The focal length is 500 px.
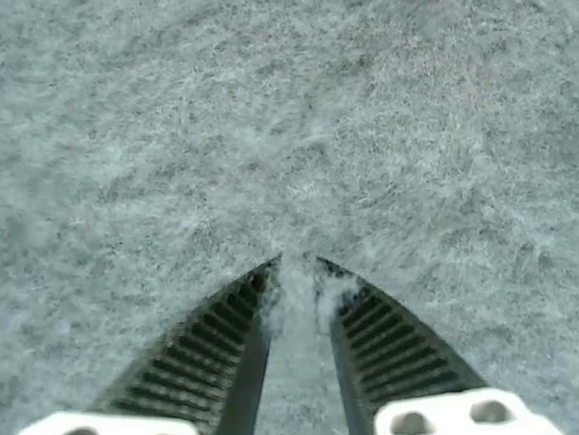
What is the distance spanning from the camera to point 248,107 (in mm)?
180

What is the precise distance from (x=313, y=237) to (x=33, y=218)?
0.091 m

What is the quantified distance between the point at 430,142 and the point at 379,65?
0.036 meters

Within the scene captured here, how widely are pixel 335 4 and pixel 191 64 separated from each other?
0.061 m

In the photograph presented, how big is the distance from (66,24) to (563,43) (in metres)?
0.190

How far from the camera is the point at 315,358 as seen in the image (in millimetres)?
156

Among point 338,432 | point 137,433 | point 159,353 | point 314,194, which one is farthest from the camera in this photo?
point 314,194

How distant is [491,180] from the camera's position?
174 millimetres

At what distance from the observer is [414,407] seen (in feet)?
0.259

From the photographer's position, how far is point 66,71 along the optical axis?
18.2 cm

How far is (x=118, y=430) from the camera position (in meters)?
0.076

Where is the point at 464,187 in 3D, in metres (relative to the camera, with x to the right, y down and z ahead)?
(0.062, -0.011, 0.173)

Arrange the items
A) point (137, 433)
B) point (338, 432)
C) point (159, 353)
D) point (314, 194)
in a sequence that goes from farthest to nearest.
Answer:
point (314, 194) > point (338, 432) > point (159, 353) > point (137, 433)

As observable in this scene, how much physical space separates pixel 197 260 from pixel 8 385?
0.065 m

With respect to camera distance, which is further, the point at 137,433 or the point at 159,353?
the point at 159,353

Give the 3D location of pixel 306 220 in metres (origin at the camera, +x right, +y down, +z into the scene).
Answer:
(0.006, 0.001, 0.169)

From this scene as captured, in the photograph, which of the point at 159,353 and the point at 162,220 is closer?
the point at 159,353

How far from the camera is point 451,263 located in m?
0.166

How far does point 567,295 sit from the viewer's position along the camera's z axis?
0.163 metres

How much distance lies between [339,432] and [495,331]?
5.9 cm

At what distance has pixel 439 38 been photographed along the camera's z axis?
0.623 ft

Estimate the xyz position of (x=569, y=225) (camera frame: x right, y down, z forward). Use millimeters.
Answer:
(97, 3, 169)

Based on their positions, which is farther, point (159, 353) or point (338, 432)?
point (338, 432)
